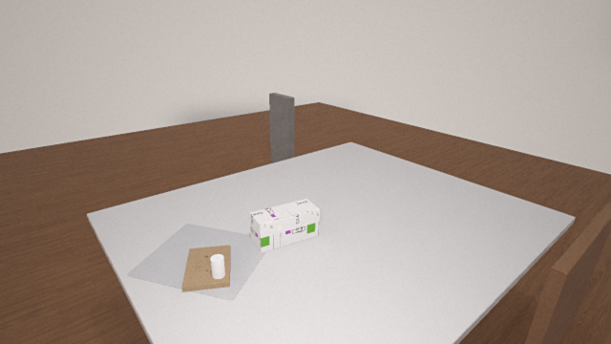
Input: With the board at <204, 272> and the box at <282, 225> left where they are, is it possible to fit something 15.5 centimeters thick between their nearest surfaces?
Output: Nope
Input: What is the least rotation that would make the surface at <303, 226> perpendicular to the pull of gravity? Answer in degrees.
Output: 90°
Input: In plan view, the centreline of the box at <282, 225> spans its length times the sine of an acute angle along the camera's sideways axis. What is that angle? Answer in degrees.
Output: 60°
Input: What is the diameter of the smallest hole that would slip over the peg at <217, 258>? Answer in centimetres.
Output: 3.5 centimeters
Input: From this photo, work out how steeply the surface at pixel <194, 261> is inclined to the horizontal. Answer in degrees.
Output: 0°
